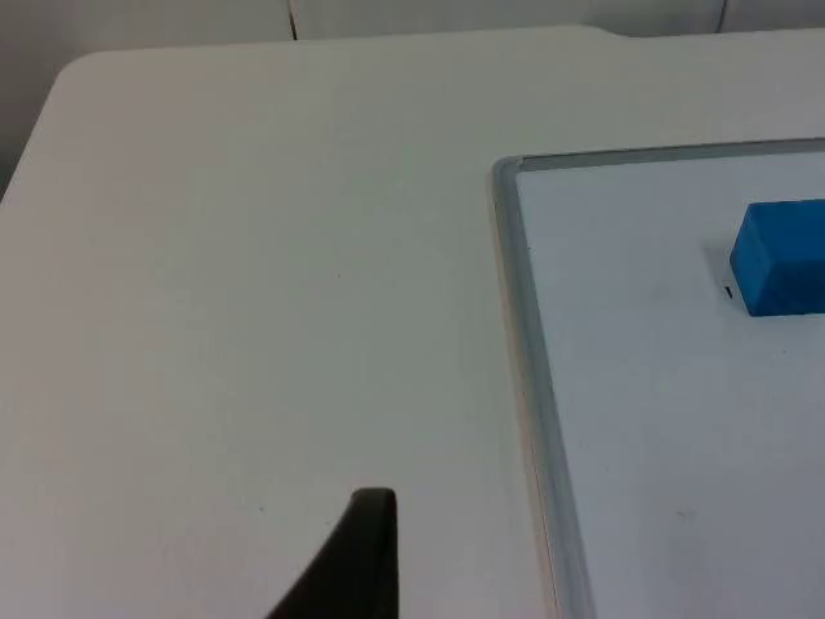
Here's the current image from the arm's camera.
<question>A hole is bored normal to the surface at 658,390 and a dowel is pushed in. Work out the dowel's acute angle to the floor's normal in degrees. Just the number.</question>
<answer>1</answer>
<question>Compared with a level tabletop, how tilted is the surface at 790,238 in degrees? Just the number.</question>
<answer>3</answer>
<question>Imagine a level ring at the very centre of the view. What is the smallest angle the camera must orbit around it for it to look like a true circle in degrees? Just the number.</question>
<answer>42</answer>
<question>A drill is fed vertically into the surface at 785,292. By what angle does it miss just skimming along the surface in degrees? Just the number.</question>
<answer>3</answer>
